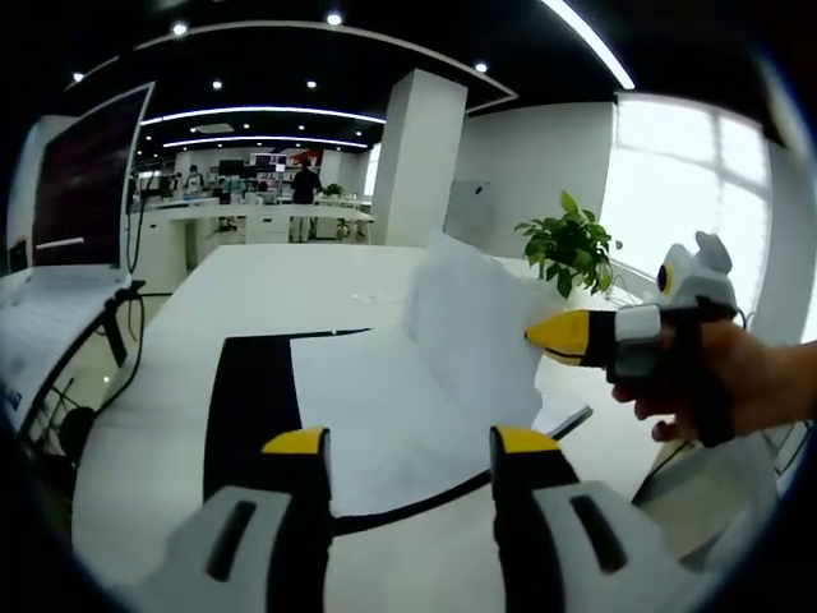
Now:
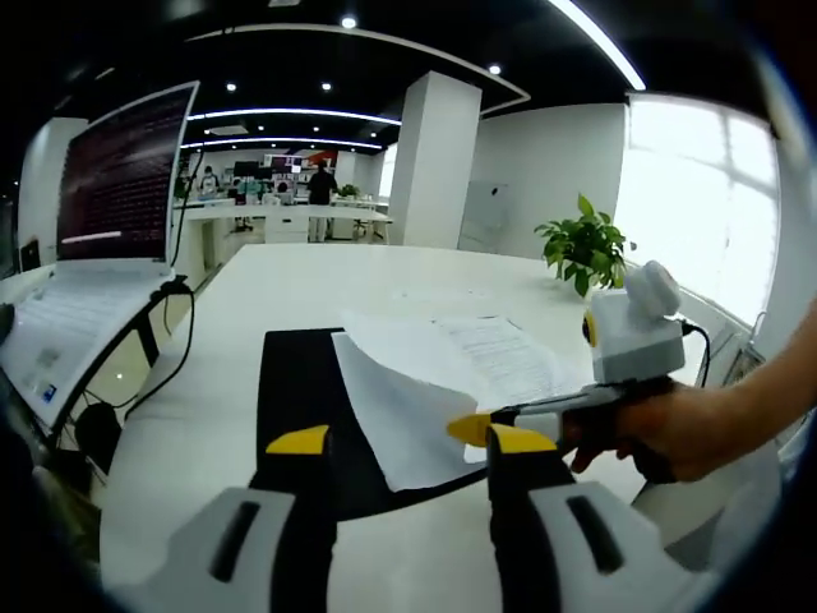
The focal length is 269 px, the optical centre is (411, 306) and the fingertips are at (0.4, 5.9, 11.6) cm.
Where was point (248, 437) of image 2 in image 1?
[199, 449]
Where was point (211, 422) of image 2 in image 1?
[167, 432]
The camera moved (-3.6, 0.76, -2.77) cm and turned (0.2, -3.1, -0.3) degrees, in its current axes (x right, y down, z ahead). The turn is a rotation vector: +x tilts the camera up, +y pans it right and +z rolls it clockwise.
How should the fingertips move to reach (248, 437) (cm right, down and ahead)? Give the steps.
Same point in image 1: (199, 449)
Lens distortion: too large to triangulate
Depth by eye ≈ 21.4 cm
Right of the camera ≈ -16.7 cm
Down from the camera ≈ 13.4 cm
From the fingertips = (right, down, depth) − fingertips = (-16.7, 13.4, 21.4) − (0.4, 5.9, 11.6) = (-17.1, 7.5, 9.8) cm
Between the fingers? no
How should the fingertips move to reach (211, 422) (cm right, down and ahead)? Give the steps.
Same point in image 1: (167, 432)
Lens distortion: too large to triangulate
Depth by eye ≈ 21.3 cm
Right of the camera ≈ -21.9 cm
Down from the camera ≈ 12.7 cm
From the fingertips = (right, down, depth) − fingertips = (-21.9, 12.7, 21.3) − (0.4, 5.9, 11.6) = (-22.3, 6.8, 9.7) cm
Between the fingers? no
